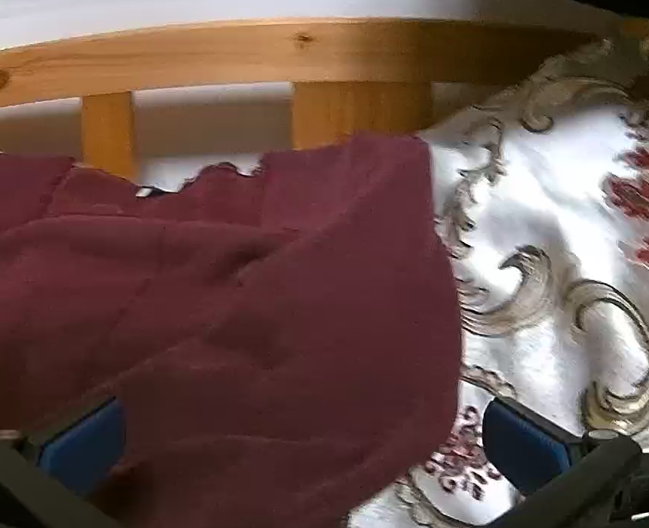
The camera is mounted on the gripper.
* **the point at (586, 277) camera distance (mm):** 234
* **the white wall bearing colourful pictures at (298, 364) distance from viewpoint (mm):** not in this picture
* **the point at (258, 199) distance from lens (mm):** 411
